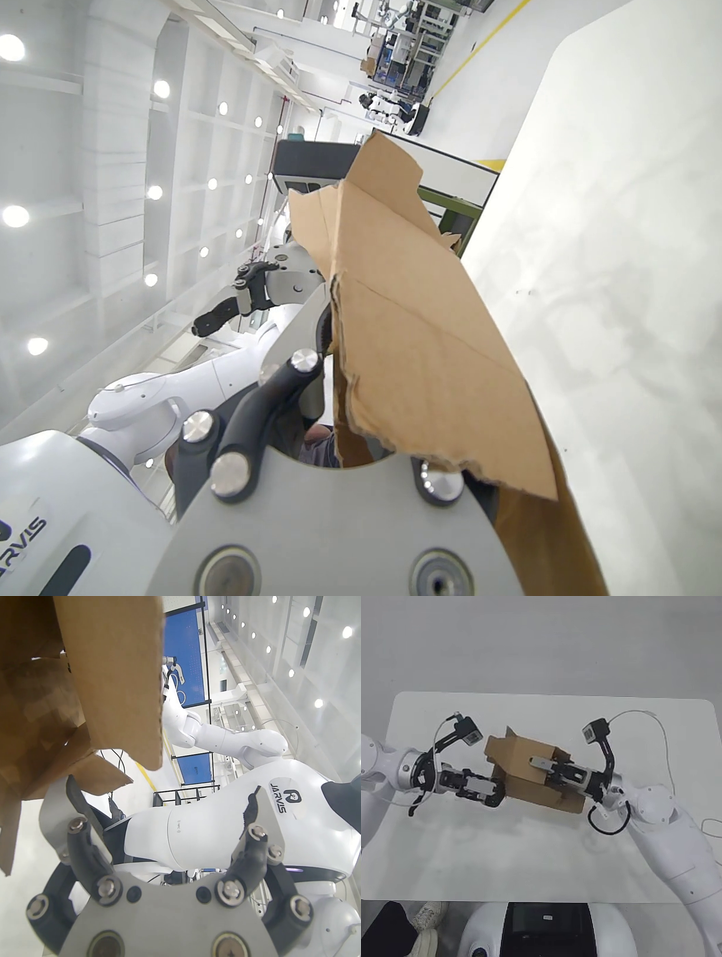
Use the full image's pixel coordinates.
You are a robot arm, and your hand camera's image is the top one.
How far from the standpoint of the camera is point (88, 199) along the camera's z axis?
11.520ft

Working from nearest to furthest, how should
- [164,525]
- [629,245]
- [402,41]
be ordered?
[629,245] → [164,525] → [402,41]

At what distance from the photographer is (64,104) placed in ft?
9.380

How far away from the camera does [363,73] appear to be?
4.399 metres

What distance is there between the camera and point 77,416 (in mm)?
3800

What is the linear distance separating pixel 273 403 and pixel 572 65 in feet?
1.749

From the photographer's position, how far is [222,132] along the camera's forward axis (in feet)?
16.495

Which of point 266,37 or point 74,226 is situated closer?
point 74,226

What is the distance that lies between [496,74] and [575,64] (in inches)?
94.91

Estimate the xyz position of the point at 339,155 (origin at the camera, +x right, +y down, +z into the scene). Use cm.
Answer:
(-1.6, -10.3, 19.6)

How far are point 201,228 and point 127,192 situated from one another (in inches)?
60.08

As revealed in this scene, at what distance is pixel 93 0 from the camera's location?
245.5 centimetres

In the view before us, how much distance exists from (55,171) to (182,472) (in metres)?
5.172

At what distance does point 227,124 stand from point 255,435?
21.457 feet

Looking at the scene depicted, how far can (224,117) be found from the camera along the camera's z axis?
4.934 meters

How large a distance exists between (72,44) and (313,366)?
16.885 ft

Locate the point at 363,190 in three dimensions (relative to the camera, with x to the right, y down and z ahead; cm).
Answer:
(0.1, -5.0, 12.9)

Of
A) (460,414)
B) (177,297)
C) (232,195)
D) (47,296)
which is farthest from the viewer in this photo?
(232,195)

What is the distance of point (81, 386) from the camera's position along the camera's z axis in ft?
12.498

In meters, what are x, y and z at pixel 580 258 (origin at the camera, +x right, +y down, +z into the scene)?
(0.220, -0.039, 0.277)

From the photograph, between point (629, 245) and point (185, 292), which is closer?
point (629, 245)

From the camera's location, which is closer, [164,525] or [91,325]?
[164,525]

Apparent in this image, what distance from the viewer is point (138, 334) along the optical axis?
181.79 inches
